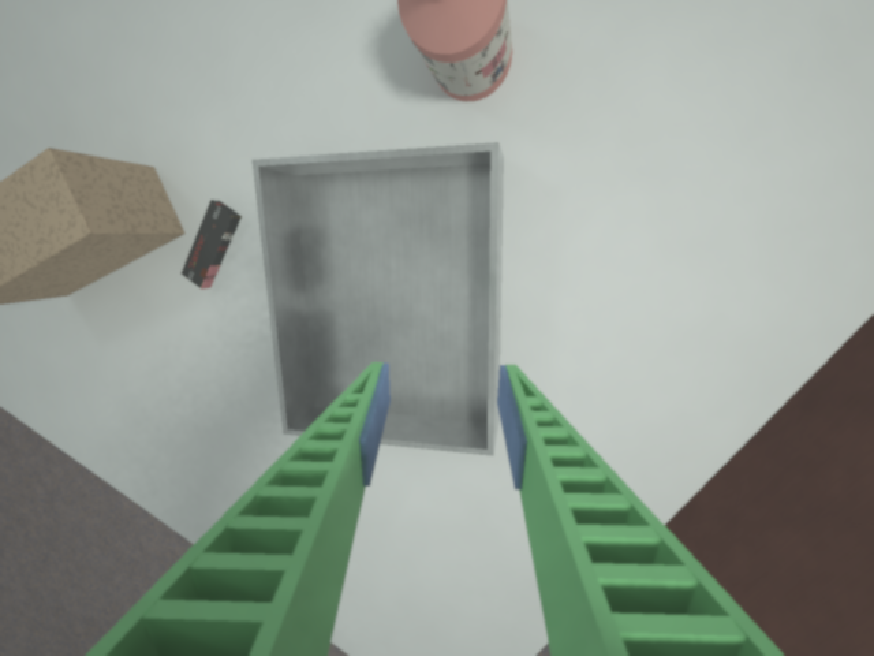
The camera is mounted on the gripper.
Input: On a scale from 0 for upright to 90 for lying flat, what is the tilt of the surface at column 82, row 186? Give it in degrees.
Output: 0
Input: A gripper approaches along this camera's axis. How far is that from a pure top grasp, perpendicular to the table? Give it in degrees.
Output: 18
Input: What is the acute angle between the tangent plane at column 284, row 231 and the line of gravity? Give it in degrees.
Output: 0
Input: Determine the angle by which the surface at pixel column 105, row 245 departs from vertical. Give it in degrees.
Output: 0
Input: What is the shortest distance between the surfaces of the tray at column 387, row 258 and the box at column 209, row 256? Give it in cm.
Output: 5
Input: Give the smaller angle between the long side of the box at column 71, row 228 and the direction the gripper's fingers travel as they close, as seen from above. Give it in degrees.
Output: 22
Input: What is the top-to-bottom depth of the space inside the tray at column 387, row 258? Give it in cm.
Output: 5
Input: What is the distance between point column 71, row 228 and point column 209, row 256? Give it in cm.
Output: 9
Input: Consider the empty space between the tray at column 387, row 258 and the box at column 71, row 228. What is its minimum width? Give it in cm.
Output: 12
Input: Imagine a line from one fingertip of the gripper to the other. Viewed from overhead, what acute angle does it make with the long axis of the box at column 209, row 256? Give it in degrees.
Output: 57
